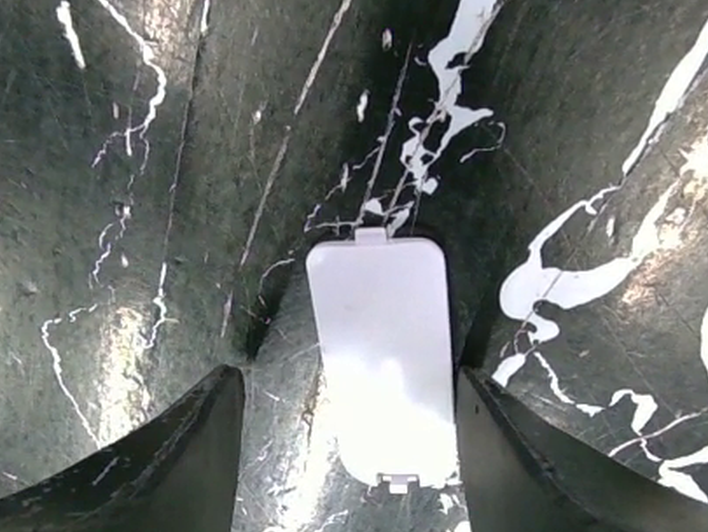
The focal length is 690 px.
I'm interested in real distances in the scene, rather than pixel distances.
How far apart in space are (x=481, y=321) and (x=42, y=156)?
0.09 m

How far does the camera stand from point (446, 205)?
0.421ft

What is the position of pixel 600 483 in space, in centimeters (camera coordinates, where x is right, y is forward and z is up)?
(3.0, 8.2, -2.7)

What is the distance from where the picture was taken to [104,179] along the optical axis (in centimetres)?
13.5

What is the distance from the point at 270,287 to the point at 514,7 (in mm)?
71

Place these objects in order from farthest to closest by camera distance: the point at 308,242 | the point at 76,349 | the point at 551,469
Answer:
1. the point at 76,349
2. the point at 308,242
3. the point at 551,469

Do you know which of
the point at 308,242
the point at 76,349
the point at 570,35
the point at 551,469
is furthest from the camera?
the point at 76,349

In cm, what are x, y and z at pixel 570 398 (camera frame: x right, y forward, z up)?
(4.8, 14.9, -2.9)

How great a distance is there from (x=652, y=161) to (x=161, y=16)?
0.09 meters

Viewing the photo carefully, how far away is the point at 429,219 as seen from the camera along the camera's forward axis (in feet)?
0.43

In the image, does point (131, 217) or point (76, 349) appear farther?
point (76, 349)

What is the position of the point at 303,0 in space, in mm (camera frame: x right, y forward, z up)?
(-8, 113, 43)

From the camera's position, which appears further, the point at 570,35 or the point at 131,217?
the point at 131,217

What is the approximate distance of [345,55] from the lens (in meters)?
0.12

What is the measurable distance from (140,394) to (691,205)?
0.417 feet

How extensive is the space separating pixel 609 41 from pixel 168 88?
2.95 inches

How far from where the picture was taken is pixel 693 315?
0.440ft

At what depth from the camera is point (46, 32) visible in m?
0.12

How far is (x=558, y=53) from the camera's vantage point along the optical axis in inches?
4.40

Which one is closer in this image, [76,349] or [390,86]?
[390,86]

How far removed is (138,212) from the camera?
0.452 ft

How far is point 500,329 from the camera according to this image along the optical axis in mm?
142

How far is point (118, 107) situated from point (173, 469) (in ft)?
0.23
